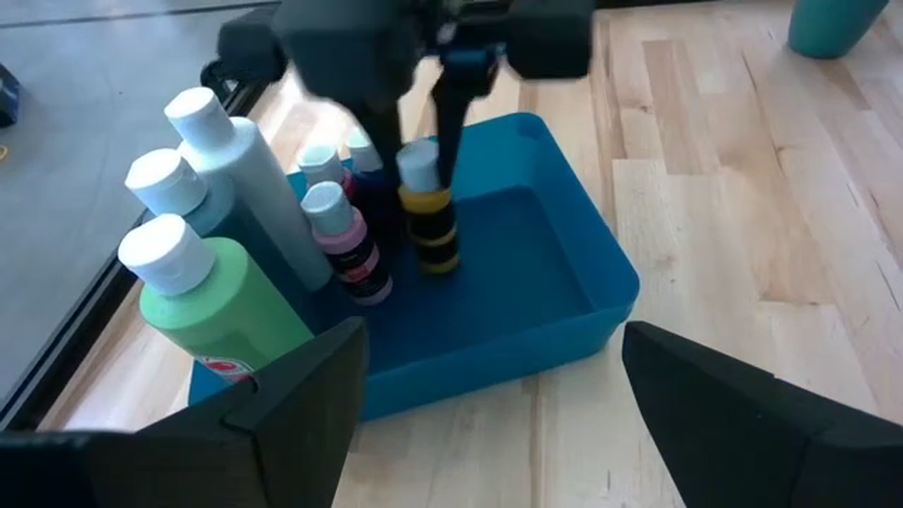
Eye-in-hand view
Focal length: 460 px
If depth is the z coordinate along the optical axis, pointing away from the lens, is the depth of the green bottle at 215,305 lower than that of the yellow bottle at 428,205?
yes

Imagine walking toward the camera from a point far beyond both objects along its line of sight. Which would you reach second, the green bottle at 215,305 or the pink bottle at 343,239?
the green bottle

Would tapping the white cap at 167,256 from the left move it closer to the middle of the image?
yes

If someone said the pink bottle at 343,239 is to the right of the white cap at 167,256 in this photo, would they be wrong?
no

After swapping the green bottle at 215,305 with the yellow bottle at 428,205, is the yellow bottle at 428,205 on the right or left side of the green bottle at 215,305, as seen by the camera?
left

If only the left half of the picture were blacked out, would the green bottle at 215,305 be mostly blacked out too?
yes

